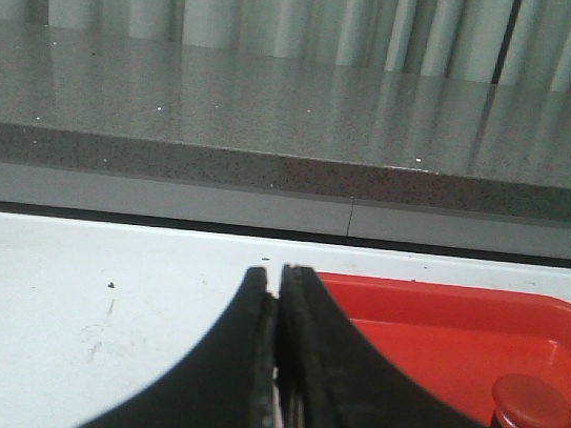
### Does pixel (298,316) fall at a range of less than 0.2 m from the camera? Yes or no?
Yes.

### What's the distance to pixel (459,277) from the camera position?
0.534 m.

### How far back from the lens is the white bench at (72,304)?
0.416 m.

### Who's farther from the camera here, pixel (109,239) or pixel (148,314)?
Pixel (109,239).

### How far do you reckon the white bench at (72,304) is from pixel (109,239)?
0.108 m.

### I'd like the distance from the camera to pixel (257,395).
0.070 m.

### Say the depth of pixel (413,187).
0.536 m.

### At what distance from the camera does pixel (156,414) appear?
0.064 m.

